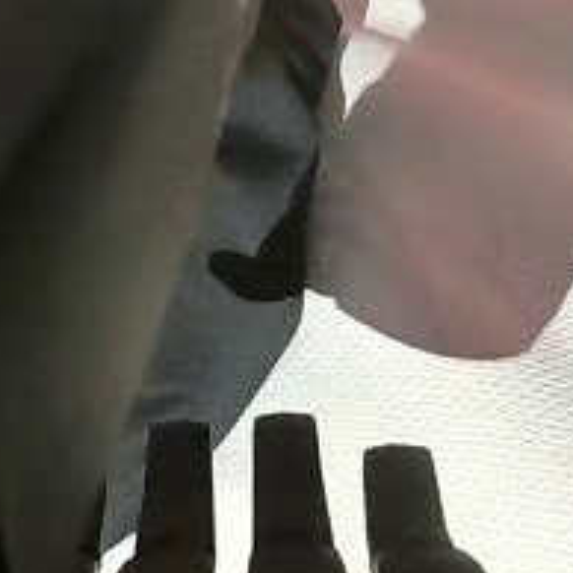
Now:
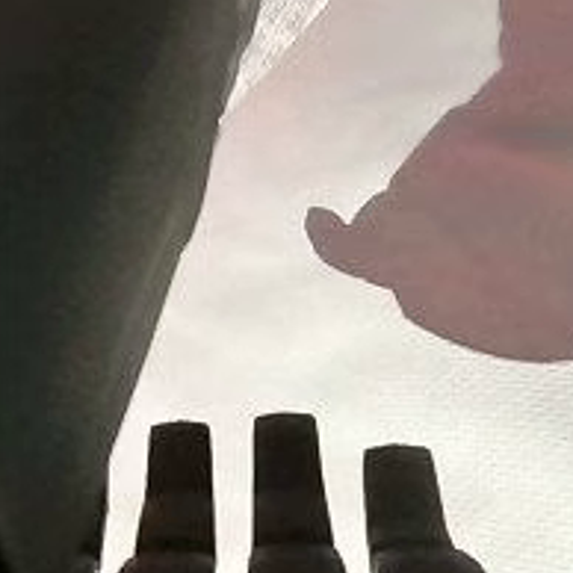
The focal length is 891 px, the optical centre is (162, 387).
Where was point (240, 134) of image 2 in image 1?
hidden
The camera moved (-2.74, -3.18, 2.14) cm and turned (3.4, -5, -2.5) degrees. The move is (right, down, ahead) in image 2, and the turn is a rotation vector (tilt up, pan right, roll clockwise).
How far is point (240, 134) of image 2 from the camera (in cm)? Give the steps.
Match in image 1: hidden, so can't triangulate
Depth by eye ≈ 49.4 cm
